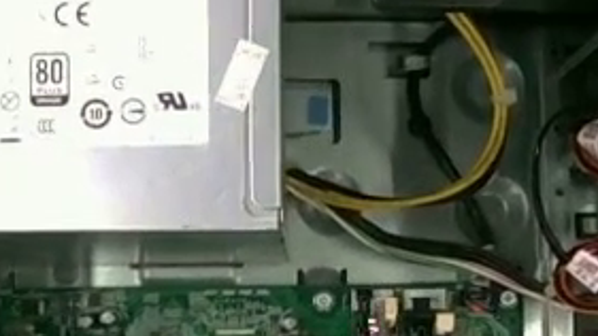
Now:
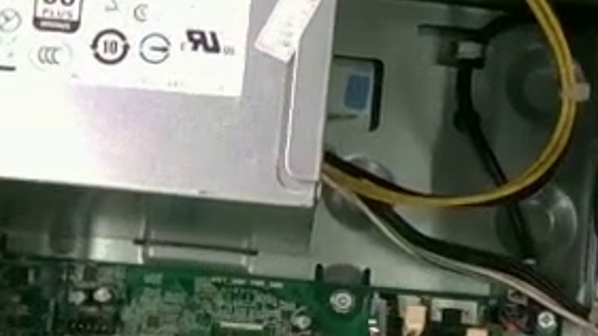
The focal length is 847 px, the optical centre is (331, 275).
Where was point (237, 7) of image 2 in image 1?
[197, 69]
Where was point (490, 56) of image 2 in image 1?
[434, 65]
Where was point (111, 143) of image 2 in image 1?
[104, 193]
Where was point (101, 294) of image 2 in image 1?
[105, 317]
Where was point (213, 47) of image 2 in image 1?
[181, 105]
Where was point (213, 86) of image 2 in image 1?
[184, 137]
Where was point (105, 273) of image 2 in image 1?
[107, 297]
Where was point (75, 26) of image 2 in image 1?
[65, 100]
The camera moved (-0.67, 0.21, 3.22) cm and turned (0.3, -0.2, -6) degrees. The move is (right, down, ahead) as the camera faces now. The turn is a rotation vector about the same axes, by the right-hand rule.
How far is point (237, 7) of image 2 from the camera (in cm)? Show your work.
Same point in image 1: (197, 69)
Lens distortion: small
Without the rotation = (197, 69) rotated by (-0.3, 0.2, 6) degrees = (222, 61)
Disparity in y = 61 - 7 = 54 px
Pixels from centre = 61 - 275 = -214 px
Depth = (focal length * move down - pixels from centre * move ahead) / disparity = (847 * 0.21 - (-214) * 3.22) / 54 = (177.87 - (-689.08)) / 54 = 866.95 / 54 = 16.1 cm
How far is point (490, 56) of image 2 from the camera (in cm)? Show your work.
Same point in image 1: (434, 65)
Lens distortion: small
Without the rotation = (434, 65) rotated by (-0.3, 0.2, 6) degrees = (458, 82)
Disparity in x = 458 - 490 = -32 px
Pixels from centre = 458 - 331 = 127 px
Depth = (focal length * move right - pixels from centre * move ahead) / disparity = (847 * (-0.67) - 127 * 3.22) / (-32) = (-567.49 - 408.94) / (-32) = -976.43 / (-32) = 30.5 cm
